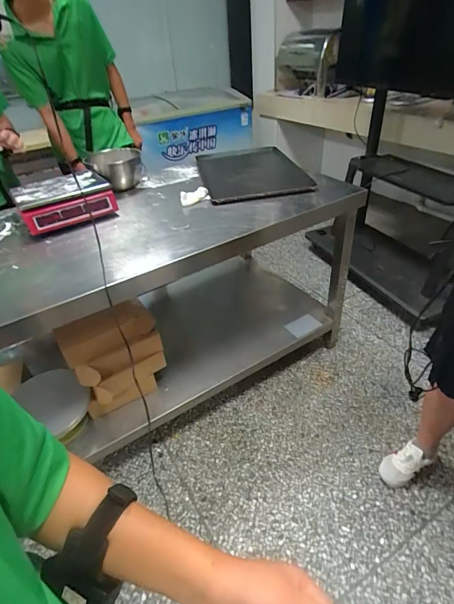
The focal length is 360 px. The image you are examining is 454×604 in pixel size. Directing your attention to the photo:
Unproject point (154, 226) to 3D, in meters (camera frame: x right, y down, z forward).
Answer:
(-0.240, -0.248, 1.186)

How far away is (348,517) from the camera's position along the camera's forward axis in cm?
116.2

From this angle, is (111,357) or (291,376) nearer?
(111,357)

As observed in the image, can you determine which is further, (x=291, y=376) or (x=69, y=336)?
(x=291, y=376)

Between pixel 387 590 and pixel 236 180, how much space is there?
4.781 feet

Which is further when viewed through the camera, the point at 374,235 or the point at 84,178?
the point at 374,235

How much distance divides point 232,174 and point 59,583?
141.0cm

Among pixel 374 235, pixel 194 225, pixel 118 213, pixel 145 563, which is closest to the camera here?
pixel 145 563

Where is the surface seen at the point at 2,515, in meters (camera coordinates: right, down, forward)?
(-0.157, 0.149, 0.252)

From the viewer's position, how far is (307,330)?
5.128 ft

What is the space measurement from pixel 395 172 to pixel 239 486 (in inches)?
74.15

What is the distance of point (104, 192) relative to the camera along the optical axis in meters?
1.266

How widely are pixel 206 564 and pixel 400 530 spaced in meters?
1.118

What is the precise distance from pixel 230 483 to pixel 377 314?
1172 mm

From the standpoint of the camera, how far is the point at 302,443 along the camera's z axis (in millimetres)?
1370

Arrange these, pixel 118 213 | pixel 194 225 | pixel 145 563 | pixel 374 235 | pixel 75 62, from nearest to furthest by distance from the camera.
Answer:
pixel 145 563, pixel 194 225, pixel 118 213, pixel 75 62, pixel 374 235

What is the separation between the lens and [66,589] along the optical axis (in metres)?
0.318

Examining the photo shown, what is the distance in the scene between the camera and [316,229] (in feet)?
8.070

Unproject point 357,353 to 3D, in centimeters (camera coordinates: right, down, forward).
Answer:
(62.2, 24.7, 171.9)

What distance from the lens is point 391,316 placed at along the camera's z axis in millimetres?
1903

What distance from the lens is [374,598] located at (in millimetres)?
997

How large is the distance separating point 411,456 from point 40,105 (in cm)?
210.6

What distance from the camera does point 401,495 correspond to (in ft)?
3.937
